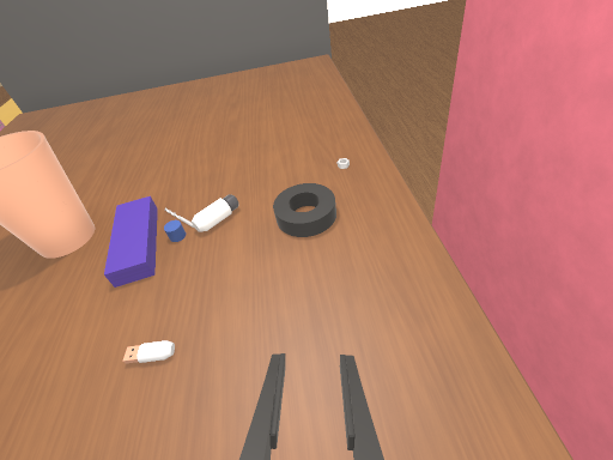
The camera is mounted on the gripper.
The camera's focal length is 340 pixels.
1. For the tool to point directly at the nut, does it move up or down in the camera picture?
Up
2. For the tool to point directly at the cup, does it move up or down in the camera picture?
Up
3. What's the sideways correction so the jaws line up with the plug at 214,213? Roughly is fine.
10 centimeters left
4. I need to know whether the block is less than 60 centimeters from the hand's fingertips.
Yes
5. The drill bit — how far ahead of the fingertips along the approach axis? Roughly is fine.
25 centimeters
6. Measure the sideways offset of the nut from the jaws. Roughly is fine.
3 centimeters right
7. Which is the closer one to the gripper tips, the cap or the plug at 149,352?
The plug
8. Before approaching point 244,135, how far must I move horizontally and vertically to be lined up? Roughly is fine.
10 centimeters left, then 5 centimeters up
